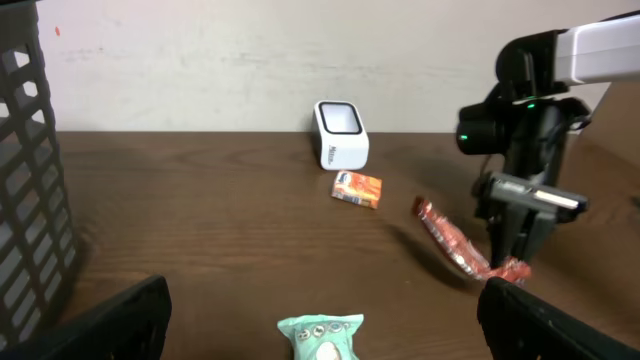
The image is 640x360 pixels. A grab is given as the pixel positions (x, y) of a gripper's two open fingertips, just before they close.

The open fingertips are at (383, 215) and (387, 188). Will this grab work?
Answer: No

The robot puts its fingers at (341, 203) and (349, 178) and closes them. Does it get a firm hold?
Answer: Yes

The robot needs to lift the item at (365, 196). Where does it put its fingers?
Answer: [[328, 190], [381, 195]]

